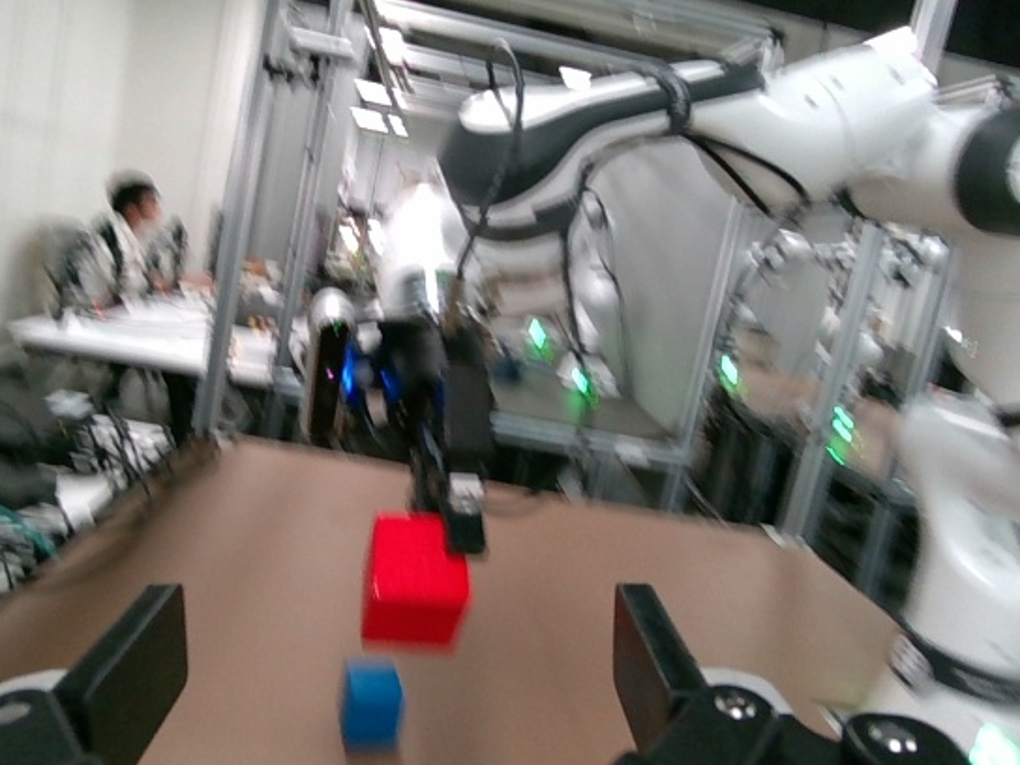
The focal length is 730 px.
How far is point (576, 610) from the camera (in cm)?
99.3
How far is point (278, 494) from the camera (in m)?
1.20
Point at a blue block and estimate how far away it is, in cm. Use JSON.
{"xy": [374, 700], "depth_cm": 64.9}
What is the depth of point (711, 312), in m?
2.28
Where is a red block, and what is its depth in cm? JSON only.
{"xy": [415, 585], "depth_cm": 44.7}
